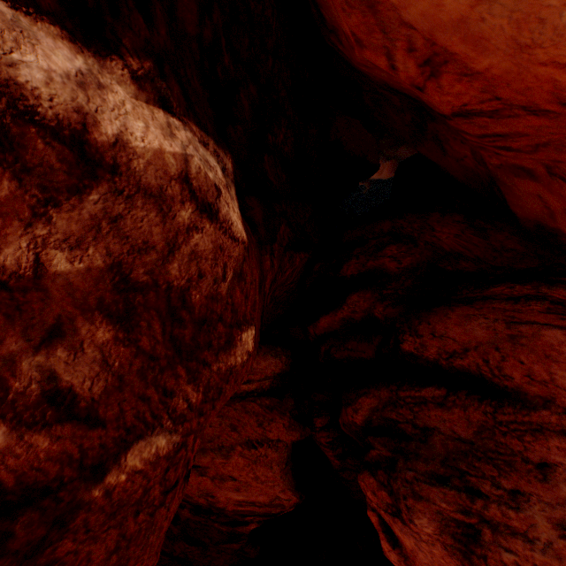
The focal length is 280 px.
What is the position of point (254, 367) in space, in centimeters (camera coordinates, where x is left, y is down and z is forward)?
(104, 304, 1020)

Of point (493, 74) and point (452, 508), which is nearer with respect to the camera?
point (493, 74)

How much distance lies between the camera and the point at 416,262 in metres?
7.05

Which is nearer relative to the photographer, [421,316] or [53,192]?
[53,192]

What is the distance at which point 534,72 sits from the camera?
296 centimetres

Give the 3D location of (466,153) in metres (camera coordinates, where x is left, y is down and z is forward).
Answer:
(-3.92, -2.77, 6.04)

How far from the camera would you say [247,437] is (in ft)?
32.4

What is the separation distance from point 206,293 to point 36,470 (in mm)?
2305

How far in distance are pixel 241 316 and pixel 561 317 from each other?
5.80m

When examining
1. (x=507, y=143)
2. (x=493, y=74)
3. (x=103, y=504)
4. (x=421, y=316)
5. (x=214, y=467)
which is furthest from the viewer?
(x=214, y=467)

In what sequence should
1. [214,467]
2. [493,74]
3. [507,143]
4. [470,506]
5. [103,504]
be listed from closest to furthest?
[103,504] → [493,74] → [507,143] → [470,506] → [214,467]

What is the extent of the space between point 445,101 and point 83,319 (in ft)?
17.5

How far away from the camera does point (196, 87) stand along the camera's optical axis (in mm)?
4504

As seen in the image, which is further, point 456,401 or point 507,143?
point 456,401

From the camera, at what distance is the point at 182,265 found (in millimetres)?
3488

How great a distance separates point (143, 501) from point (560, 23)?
21.4 feet

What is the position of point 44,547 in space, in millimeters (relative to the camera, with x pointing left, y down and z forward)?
(2051, 2280, 2436)

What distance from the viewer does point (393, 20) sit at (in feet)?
11.7

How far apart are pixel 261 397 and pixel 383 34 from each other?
10188mm

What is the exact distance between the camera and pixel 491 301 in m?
5.71

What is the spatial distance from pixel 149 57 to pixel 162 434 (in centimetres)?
466

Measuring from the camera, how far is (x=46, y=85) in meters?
2.29

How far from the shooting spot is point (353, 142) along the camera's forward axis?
13.1 meters
